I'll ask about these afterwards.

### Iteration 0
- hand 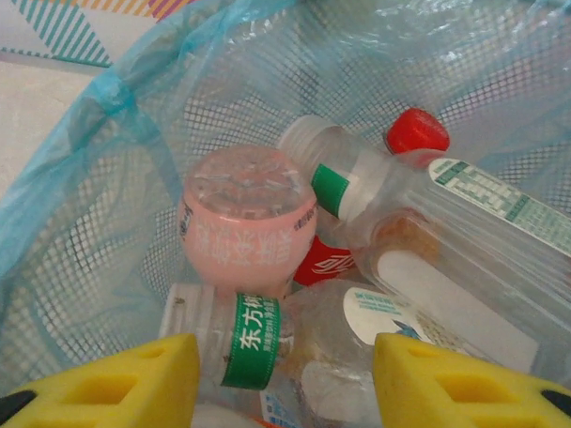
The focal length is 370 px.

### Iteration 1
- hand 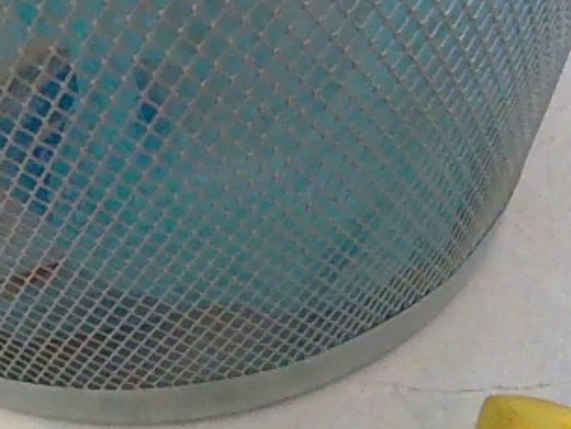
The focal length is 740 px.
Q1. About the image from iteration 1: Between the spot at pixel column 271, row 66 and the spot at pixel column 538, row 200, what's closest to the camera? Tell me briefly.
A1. The spot at pixel column 271, row 66 is closer to the camera.

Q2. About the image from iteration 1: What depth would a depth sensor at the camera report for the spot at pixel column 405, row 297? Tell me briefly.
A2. Estimated at 16.5 cm.

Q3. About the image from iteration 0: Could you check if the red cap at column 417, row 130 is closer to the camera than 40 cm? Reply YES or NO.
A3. YES

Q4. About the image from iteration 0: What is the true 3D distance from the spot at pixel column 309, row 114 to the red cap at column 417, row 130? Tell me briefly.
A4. Looks like 5.5 cm.

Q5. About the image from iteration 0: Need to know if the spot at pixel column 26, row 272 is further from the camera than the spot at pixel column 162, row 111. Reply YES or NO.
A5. NO

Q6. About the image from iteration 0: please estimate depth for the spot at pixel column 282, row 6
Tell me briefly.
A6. Depth: 12.8 cm.

